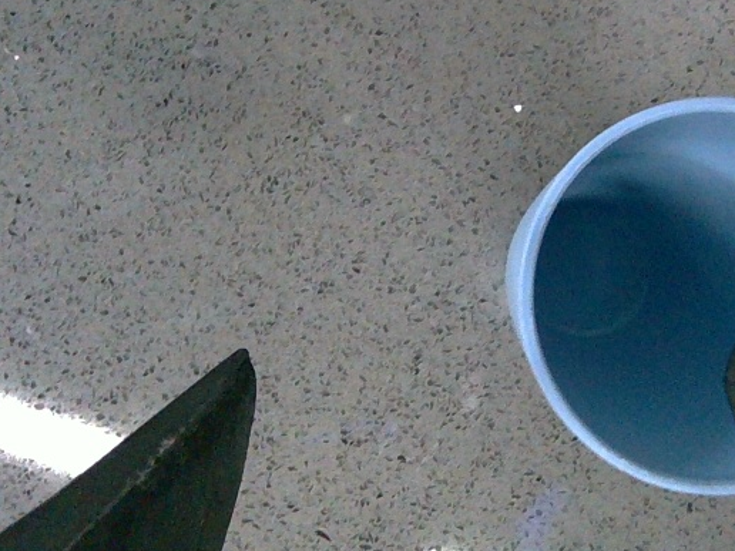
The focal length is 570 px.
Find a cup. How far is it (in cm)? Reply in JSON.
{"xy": [607, 276], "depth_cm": 21.4}
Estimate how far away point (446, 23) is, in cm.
21.7
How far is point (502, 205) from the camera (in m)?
0.214
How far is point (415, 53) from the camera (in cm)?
21.6
